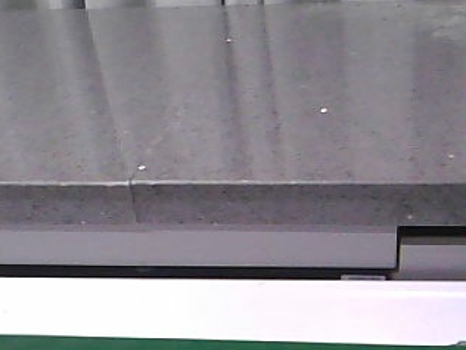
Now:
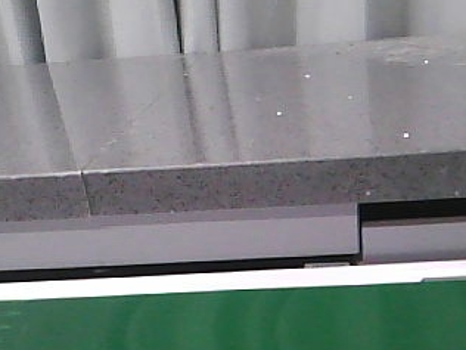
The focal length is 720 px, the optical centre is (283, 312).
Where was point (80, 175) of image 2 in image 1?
[128, 185]
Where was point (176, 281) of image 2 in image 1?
[217, 287]
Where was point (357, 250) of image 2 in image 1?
[394, 265]
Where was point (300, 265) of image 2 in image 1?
[337, 276]
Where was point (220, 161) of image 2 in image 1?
[265, 178]
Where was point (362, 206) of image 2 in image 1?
[402, 228]
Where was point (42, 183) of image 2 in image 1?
[91, 191]
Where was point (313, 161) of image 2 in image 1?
[357, 184]
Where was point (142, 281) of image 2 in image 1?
[185, 284]
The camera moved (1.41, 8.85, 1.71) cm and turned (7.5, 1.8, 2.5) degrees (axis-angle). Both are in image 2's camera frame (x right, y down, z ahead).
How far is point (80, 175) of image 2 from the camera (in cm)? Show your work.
Same point in image 1: (128, 185)
Lens distortion: small
Without the rotation = (128, 185) rotated by (-7.5, -1.8, -2.5) degrees = (103, 287)
Parallax in y = 287 − 175 = 112 px
Pixels from centre = 287 − 312 = -25 px
Depth = (focal length × move down − pixels from centre × move ahead) ÷ parallax = (720 × 8.85 − (-25) × 1.71) ÷ 112 = (6372 − (-42.75)) ÷ 112 = 6414.75 ÷ 112 = 57.3 cm
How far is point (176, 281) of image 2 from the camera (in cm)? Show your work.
Same point in image 1: (217, 287)
Lens distortion: small
Without the rotation = (217, 287) rotated by (-7.5, -1.8, -2.5) degrees = (195, 385)
Parallax in y = 385 − 281 = 104 px
Pixels from centre = 385 − 312 = 73 px
Depth = (focal length × move down − pixels from centre × move ahead) ÷ parallax = (720 × 8.85 − 73 × 1.71) ÷ 104 = (6372 − 124.83) ÷ 104 = 6247.17 ÷ 104 = 60.1 cm
